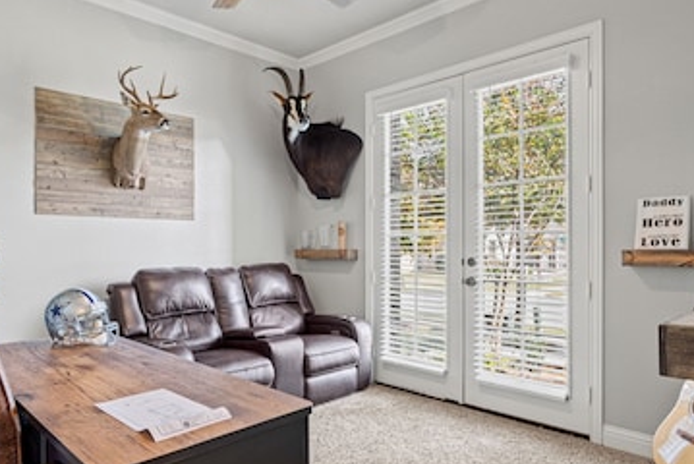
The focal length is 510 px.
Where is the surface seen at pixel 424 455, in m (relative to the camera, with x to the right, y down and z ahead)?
(0.43, 1.31, 3.03)

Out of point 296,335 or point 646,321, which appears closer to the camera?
point 646,321

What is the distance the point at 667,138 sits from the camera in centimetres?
313

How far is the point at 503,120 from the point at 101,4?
10.1 feet

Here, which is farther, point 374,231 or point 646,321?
point 374,231

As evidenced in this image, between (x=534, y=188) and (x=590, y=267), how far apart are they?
0.62 meters

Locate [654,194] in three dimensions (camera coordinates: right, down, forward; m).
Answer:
(1.72, -0.21, 3.16)

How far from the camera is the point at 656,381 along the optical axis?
312cm

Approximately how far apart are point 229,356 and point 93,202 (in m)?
1.54

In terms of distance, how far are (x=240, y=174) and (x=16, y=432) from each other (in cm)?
349

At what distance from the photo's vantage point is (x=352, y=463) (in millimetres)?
2874

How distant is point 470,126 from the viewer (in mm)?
3928

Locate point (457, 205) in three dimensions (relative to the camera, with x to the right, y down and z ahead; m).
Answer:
(0.80, -0.19, 4.01)

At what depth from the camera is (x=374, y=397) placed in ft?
13.5

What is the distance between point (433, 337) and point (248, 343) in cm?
146

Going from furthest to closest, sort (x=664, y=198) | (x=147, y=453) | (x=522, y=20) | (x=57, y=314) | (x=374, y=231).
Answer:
(x=374, y=231)
(x=522, y=20)
(x=664, y=198)
(x=57, y=314)
(x=147, y=453)

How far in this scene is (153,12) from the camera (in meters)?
3.95

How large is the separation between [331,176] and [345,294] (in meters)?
1.11

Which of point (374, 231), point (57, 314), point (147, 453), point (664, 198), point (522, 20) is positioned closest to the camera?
point (147, 453)

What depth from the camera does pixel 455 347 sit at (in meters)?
3.98

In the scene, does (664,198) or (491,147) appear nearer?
(664,198)

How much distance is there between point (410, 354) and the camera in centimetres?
427

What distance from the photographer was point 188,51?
14.0ft
